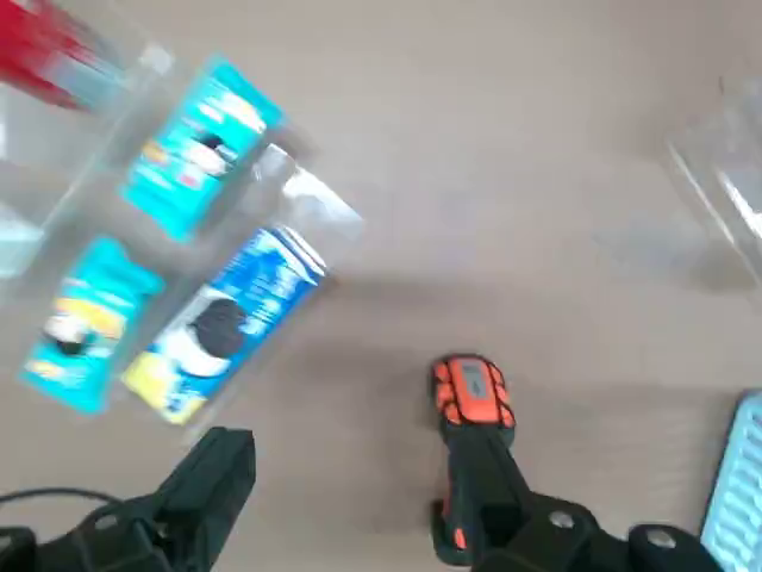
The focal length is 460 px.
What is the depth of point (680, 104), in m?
0.457
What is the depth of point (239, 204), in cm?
44.8
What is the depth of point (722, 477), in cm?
51.4
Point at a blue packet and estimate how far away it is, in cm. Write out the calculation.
Position in the image: (104, 294)
Opposite edges: (57, 398), (127, 255)
Size in pixels = √((127 - 57)² + (398 - 255)²) = 159 px
Actual size ≈ 12.1 cm
Distance = focal length × actual size / size in pixels = 460 × 12.1 / 159 = 35.0 cm
